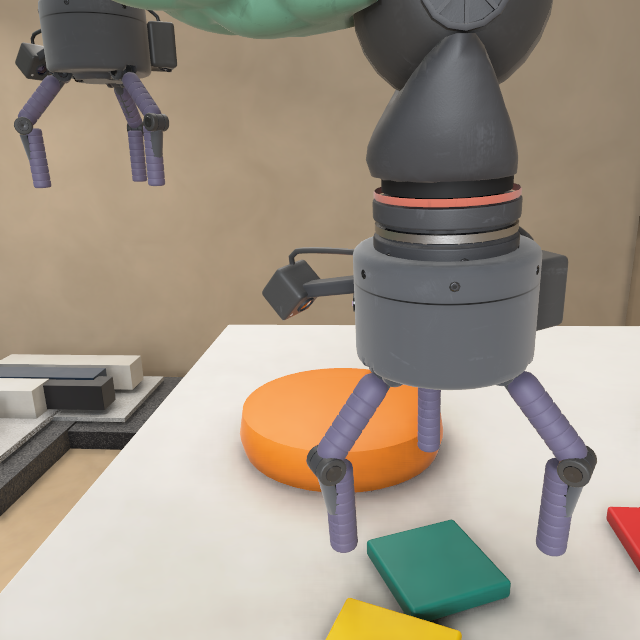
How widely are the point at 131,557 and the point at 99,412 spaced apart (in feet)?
7.47

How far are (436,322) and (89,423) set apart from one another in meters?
2.43

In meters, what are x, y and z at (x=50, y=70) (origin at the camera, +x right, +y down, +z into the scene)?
(-0.218, -0.202, 0.459)

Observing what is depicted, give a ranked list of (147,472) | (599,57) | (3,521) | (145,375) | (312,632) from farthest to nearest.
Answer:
(145,375)
(599,57)
(3,521)
(147,472)
(312,632)

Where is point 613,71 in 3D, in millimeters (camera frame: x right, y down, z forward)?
(1284, -1087, 2486)

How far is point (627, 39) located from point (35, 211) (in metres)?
2.89

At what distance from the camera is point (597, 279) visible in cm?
274.4

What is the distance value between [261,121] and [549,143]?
133.2cm

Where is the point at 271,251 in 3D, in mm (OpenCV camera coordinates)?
(-243, -344, 2853)

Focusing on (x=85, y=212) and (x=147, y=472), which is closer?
(x=147, y=472)

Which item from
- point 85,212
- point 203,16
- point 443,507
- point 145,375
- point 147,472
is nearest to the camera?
point 203,16

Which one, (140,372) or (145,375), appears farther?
(145,375)

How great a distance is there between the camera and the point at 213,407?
506 millimetres

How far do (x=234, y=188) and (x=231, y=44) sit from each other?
0.64 meters

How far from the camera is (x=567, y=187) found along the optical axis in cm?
263.8

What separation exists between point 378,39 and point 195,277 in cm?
279.9

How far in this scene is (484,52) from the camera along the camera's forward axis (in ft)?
0.64

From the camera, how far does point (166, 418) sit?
48.7 cm

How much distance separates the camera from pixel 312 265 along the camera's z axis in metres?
2.85

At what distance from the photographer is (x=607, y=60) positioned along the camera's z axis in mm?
2477

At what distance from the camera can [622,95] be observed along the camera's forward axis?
2.51m

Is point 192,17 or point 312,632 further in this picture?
point 312,632

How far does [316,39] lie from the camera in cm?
256.0
